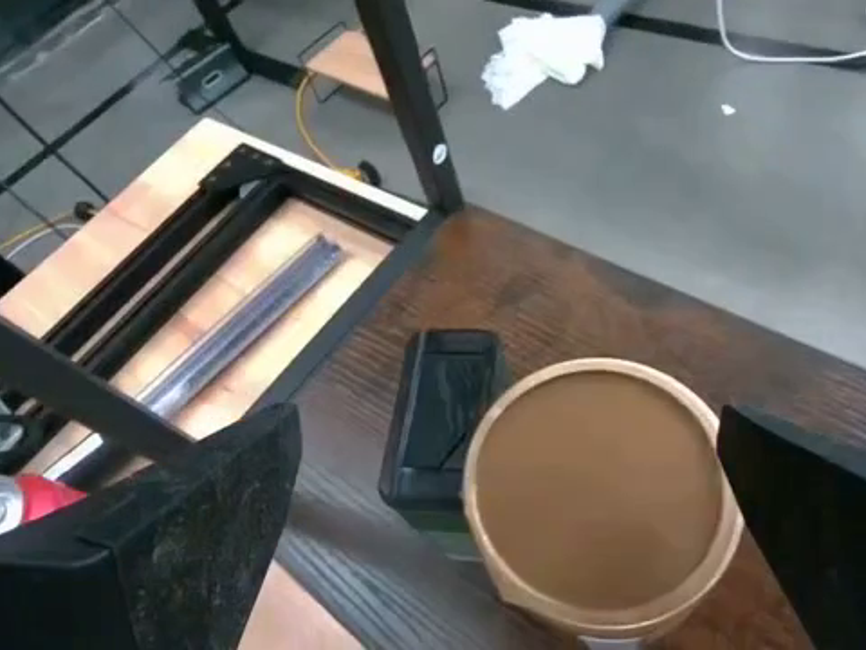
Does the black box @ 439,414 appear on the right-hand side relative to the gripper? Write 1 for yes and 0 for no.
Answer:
0
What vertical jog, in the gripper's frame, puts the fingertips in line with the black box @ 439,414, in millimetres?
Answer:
down by 31
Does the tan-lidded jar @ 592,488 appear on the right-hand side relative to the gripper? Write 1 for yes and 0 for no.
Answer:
1
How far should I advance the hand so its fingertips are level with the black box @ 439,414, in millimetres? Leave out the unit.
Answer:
61
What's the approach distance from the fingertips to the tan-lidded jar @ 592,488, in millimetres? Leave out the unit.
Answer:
10
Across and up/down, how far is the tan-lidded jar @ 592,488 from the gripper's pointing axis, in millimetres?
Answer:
right by 18, then down by 21
